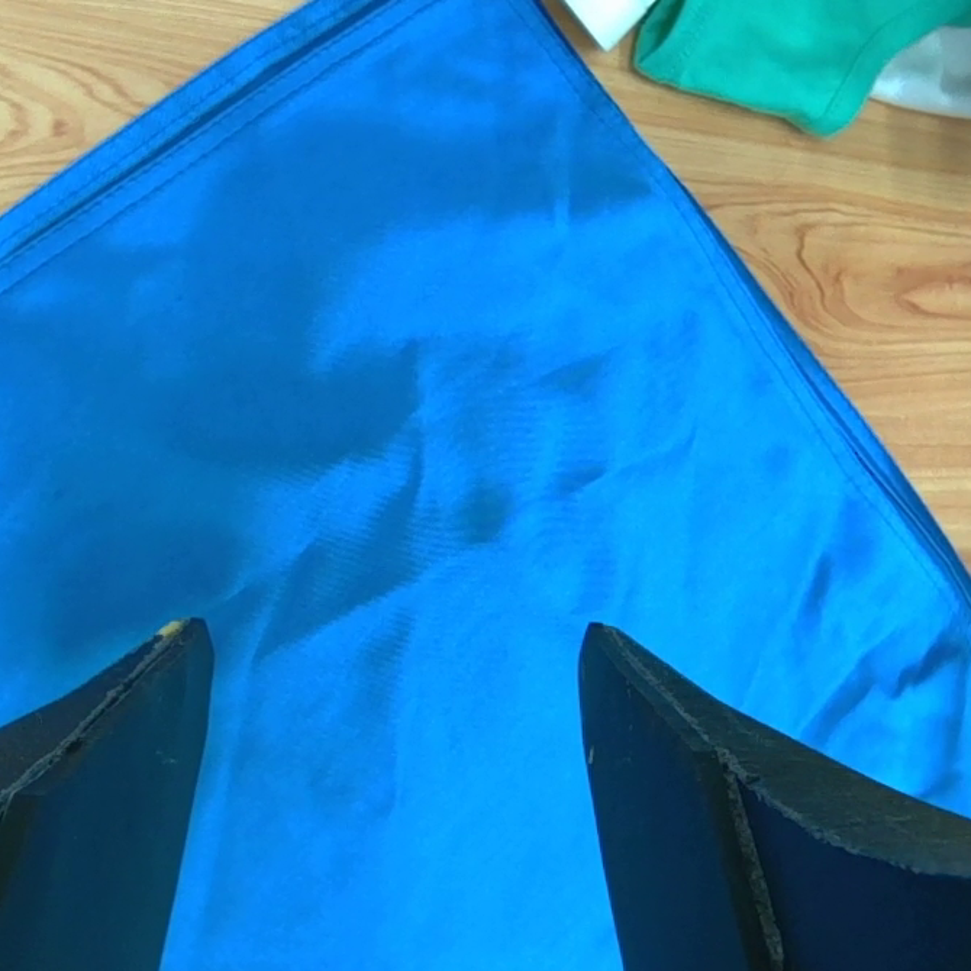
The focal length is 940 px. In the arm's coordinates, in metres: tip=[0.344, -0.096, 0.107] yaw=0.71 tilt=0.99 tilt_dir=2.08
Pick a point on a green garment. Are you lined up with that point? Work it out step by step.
Green garment: pixel (781, 55)
Where the gripper would land if lowered vertically: (282, 635)
Offset right in the image ≈ 0.144 m
Offset up in the image ≈ 0.175 m
Image right, in the arm's axes = (cos(yaw), sin(yaw)) = (cos(0.71), sin(0.71)) = (0.758, 0.652)
Image up, in the arm's axes = (-sin(yaw), cos(yaw)) = (-0.652, 0.758)
Move = offset right * image right + offset up * image up = 0.144 * (0.758, 0.652) + 0.175 * (-0.652, 0.758) = (-0.005, 0.227) m
Target = tip + move = (0.344, -0.096) + (-0.005, 0.227) = (0.339, 0.131) m
Distance to move = sqrt((-0.005)^2 + 0.227^2) = 0.227 m
Lined up (within 0.02 m)? 0.227 >= 0.02, so no
